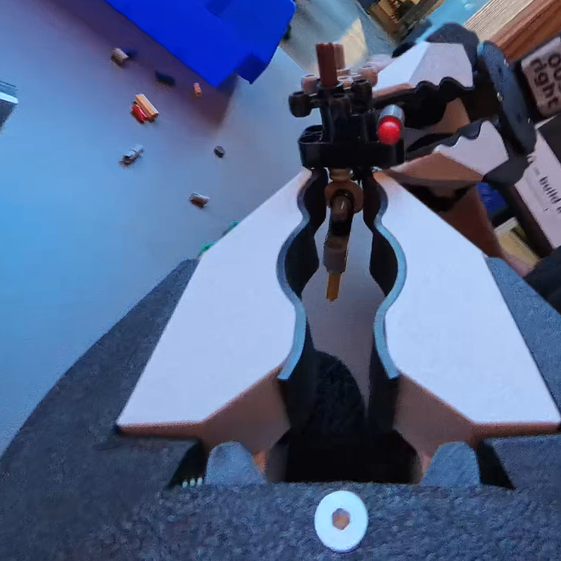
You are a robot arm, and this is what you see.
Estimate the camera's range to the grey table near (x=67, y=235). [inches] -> 8.1
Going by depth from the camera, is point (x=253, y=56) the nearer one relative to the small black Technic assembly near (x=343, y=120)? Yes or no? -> no
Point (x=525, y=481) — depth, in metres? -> 0.057
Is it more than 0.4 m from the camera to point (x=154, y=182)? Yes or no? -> no
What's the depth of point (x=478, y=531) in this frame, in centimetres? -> 5.0
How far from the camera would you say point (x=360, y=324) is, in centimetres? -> 33.1
